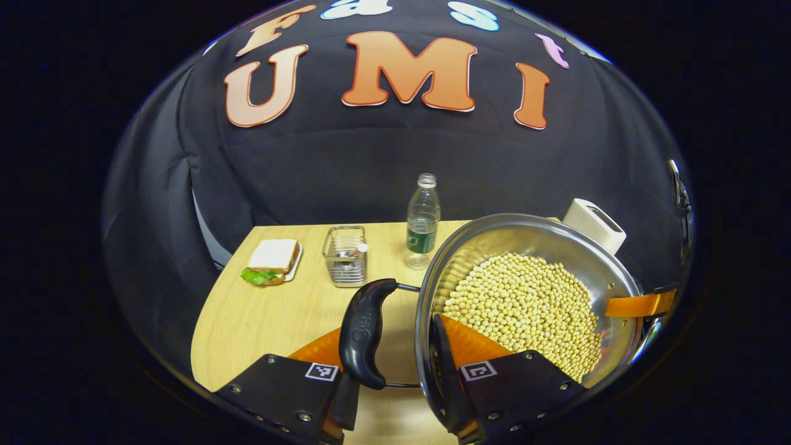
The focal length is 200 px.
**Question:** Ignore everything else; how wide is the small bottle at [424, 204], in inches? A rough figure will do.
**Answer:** Something like 2 inches.

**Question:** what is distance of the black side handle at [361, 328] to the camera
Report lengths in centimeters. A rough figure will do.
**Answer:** I'd say 9 centimeters.

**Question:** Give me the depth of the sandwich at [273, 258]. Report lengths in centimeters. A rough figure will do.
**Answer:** It's roughly 37 centimeters from the lens.

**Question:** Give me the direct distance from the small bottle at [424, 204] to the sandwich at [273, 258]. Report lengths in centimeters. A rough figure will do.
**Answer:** They're about 34 centimeters apart.

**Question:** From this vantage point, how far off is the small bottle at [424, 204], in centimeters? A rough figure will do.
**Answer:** 32 centimeters from the camera.

